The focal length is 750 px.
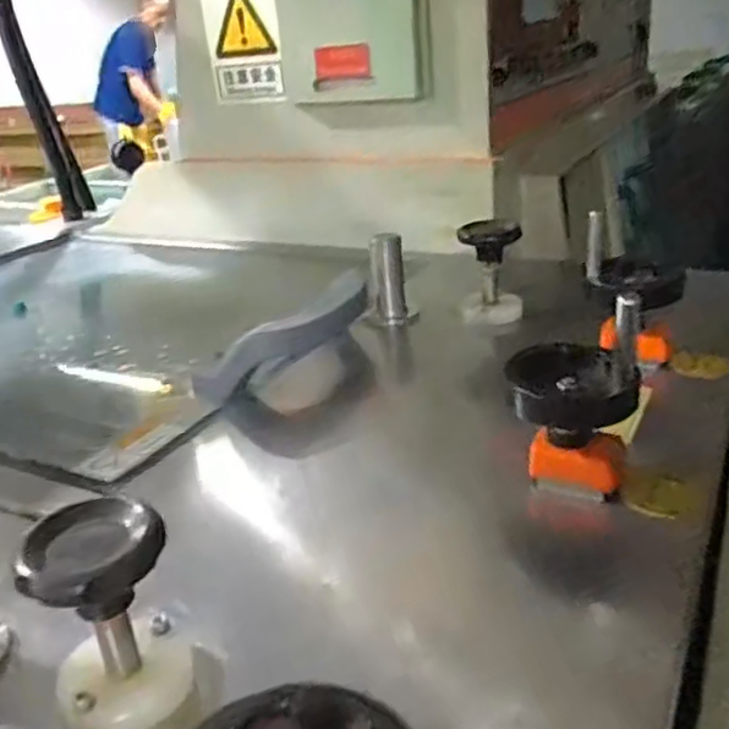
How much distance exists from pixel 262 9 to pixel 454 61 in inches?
13.15

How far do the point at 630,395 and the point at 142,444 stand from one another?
0.445 meters

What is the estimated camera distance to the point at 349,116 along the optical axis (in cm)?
118.4

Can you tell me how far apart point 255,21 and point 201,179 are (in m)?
0.296

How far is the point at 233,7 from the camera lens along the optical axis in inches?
47.99

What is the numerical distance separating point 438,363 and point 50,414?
559 mm

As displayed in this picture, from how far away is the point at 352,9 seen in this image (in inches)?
43.49

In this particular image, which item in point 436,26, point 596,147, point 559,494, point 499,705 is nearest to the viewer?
point 559,494

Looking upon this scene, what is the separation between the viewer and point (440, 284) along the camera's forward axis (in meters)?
1.004

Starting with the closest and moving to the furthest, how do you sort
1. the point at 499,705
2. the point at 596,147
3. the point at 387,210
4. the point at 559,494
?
the point at 559,494 → the point at 499,705 → the point at 387,210 → the point at 596,147

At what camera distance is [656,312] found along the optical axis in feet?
2.356

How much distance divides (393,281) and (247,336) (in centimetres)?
22.7

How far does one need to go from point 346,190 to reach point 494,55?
30.7cm

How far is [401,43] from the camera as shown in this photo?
109.4cm

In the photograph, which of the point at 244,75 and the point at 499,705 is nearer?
the point at 499,705

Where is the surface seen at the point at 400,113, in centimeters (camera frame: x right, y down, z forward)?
(5.5, -38.3, 114.2)

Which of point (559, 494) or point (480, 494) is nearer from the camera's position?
point (559, 494)

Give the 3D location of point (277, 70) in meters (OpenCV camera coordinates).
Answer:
(-0.143, -0.479, 1.223)

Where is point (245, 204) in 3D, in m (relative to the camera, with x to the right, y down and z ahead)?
(-0.215, -0.288, 1.355)

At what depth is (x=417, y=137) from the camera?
45.14 inches

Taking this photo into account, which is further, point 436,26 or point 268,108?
point 268,108

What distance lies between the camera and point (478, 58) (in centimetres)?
107.1

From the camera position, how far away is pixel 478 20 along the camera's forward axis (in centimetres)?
104.6
